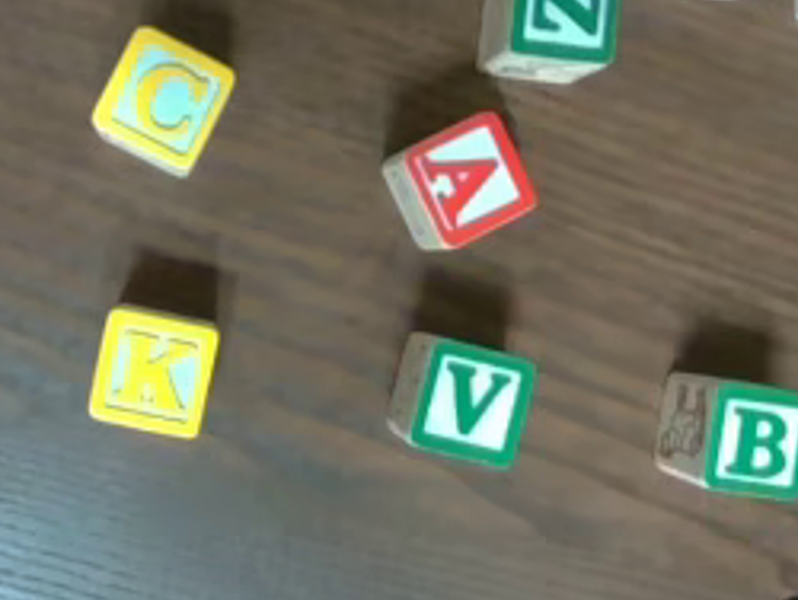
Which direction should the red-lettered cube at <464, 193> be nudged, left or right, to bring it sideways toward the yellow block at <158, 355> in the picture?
Left
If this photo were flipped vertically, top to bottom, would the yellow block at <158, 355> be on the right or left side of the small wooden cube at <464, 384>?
Left
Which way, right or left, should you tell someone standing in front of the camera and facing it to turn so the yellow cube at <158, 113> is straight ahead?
Right
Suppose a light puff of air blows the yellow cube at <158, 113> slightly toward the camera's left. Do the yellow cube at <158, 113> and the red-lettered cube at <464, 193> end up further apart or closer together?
Further apart
